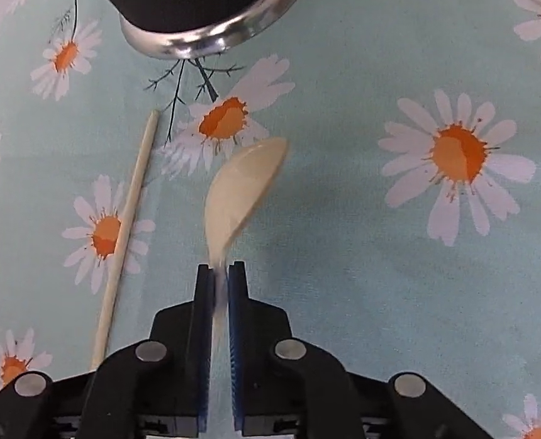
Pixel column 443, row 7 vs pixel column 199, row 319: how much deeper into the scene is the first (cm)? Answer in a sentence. I'd say 5.3 cm.
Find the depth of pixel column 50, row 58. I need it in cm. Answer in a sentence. It's about 21.5 cm away.
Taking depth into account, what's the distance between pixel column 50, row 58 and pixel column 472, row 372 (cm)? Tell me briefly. Close to 29.2 cm.
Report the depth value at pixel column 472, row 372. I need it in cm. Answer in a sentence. That's 11.6 cm.
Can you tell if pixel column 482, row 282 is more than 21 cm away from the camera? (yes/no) no
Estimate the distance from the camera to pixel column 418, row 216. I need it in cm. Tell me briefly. Roughly 13.4 cm.
